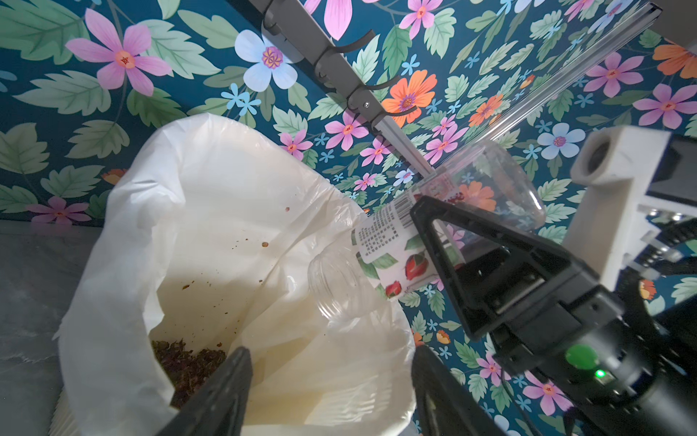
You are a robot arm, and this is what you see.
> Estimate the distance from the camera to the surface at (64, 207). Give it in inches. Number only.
13.3
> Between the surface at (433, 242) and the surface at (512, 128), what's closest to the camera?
surface at (433, 242)
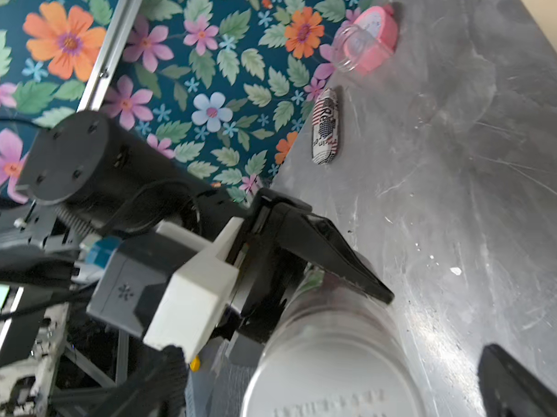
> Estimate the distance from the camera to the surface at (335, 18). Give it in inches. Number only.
26.6
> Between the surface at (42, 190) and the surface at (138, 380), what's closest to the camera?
surface at (138, 380)
